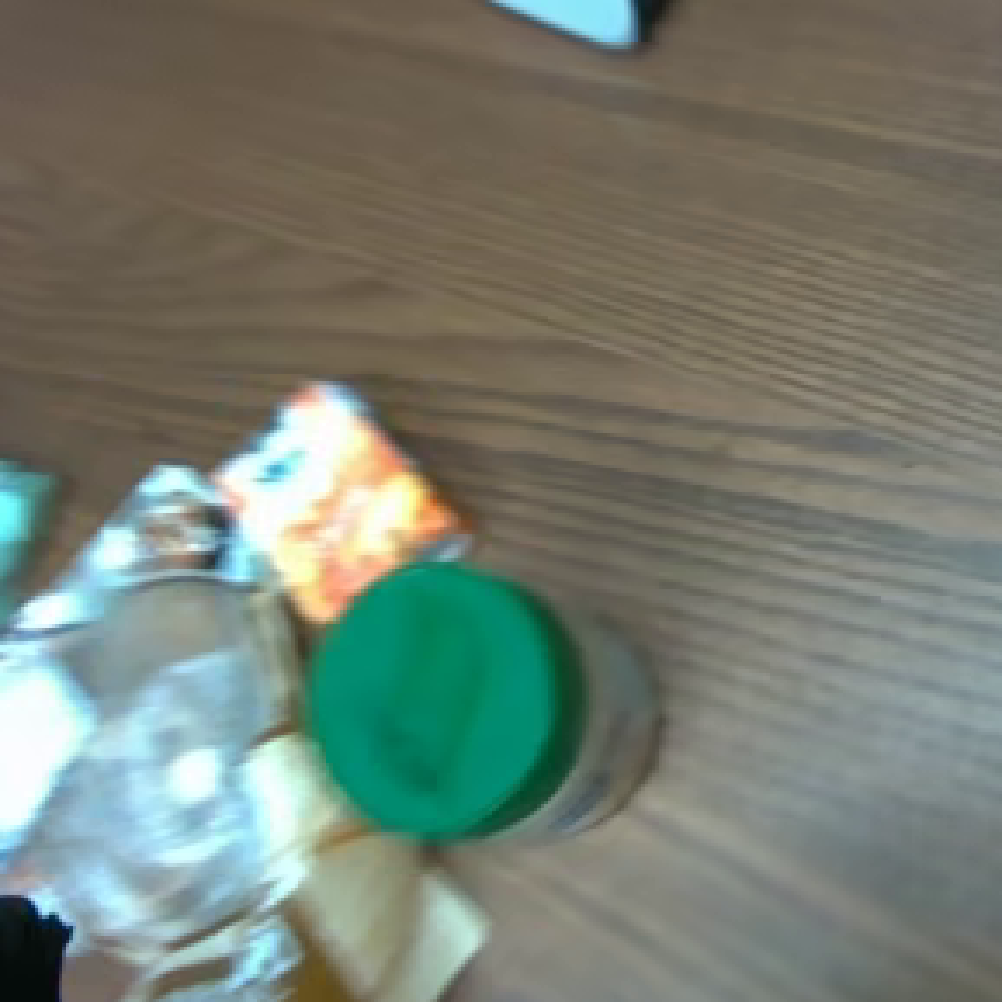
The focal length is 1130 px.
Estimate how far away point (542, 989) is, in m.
0.327
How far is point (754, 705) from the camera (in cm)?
32.7
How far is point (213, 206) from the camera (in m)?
0.433
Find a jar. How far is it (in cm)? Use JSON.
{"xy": [487, 705], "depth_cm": 26.0}
